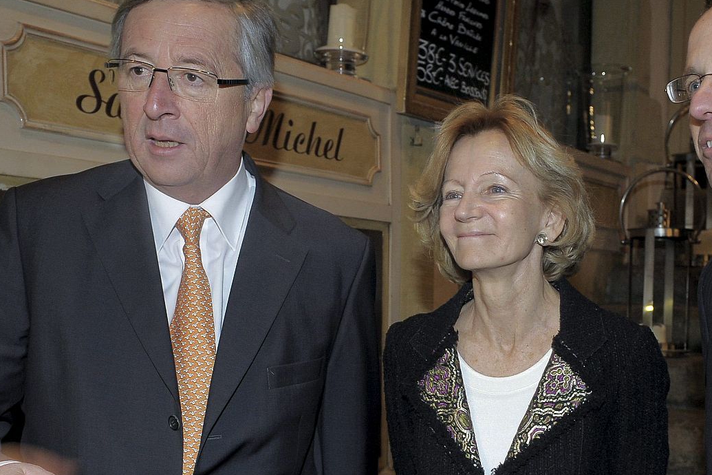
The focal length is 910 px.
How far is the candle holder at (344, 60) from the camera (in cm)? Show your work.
Opposite edges: (315, 51), (367, 61)
Physical size ≈ 19.7 cm
Size in the image = √((367 - 315)² + (61 - 51)²) = 53 px
Depth = focal length · physical size / size in the image = 910 · 19.7 / 53 = 338.2 cm
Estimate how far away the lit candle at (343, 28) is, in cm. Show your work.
Opposite edges: (343, 3), (340, 47)
Physical size ≈ 16.1 cm
Size in the image = √((343 - 340)² + (47 - 3)²) = 44 px
Depth = focal length · physical size / size in the image = 910 · 16.1 / 44 = 333.0 cm
